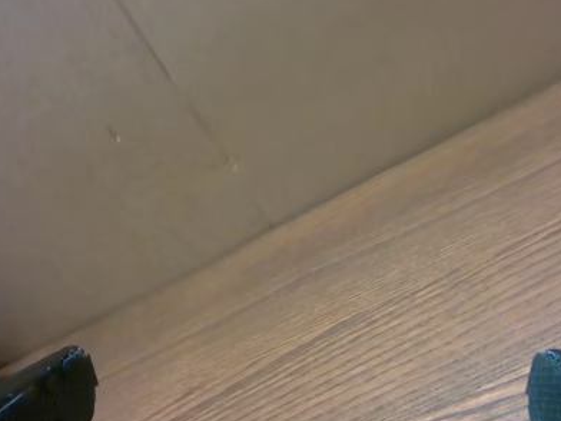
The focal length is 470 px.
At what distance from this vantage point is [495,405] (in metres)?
0.266

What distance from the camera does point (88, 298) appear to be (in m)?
0.720

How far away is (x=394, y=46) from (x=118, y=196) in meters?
0.404

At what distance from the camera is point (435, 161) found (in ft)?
1.858

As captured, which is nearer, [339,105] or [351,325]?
[351,325]

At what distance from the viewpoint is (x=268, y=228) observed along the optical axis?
2.177ft

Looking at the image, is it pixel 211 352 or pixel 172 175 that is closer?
pixel 211 352

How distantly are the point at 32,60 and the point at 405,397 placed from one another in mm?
525

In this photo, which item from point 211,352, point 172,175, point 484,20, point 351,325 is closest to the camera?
point 351,325

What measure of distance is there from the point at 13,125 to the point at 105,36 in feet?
0.533

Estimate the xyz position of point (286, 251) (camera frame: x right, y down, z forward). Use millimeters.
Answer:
(9, 51, 582)

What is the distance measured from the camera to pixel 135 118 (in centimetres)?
57.8

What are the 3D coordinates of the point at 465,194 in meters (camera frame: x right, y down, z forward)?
(0.192, -0.017, 0.469)

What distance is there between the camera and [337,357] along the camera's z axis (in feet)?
1.233

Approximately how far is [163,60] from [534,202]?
1.394 feet

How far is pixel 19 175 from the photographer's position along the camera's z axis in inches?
24.12

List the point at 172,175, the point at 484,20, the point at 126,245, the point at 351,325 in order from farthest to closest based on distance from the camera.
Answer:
1. the point at 126,245
2. the point at 172,175
3. the point at 484,20
4. the point at 351,325

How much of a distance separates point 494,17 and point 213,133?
1.210 feet

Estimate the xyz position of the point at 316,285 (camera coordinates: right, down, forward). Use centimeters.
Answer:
(3.9, 7.8, 48.2)

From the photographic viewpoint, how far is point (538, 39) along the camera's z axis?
544 millimetres

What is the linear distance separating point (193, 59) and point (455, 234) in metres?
0.353

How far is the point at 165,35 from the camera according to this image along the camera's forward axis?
0.533 meters

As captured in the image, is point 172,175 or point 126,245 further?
point 126,245
